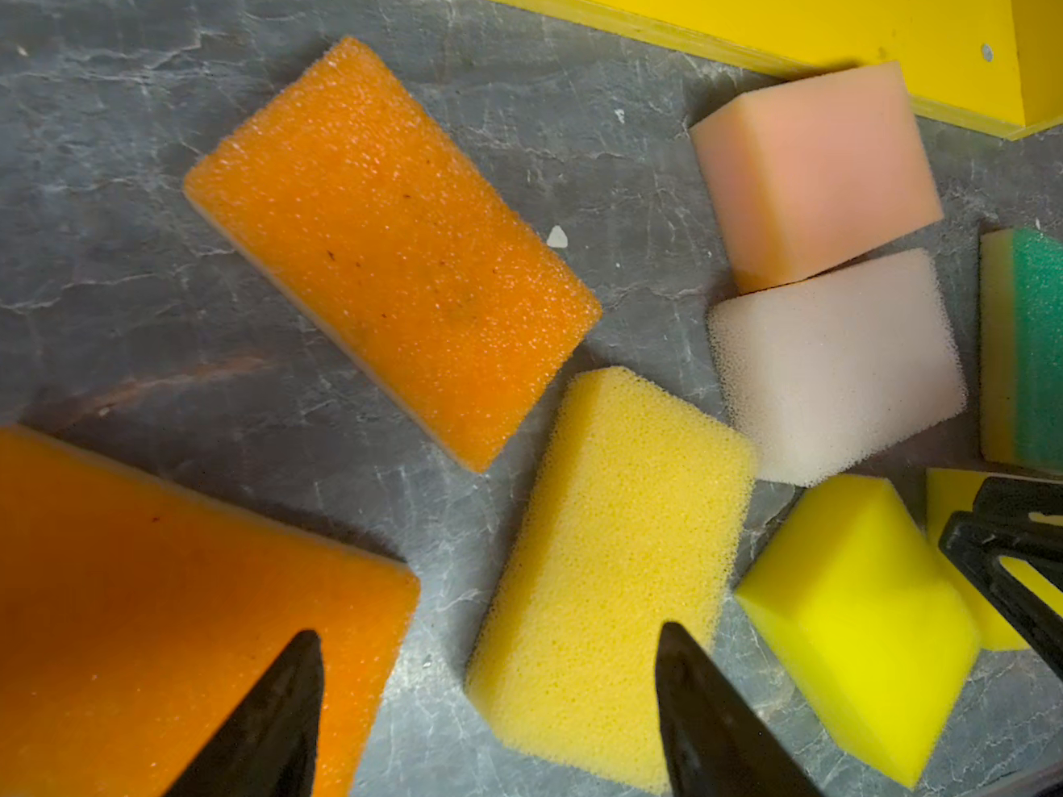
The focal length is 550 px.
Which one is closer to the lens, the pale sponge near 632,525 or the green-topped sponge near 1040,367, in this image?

Of the green-topped sponge near 1040,367 and the pale sponge near 632,525, the one nearer the lens is the pale sponge.

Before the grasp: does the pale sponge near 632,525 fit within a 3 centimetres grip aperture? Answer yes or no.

no

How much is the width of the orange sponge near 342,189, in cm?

The true width of the orange sponge near 342,189 is 6.8 centimetres.

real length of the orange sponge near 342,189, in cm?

A ruler laid along the orange sponge near 342,189 would read about 11.4 centimetres.

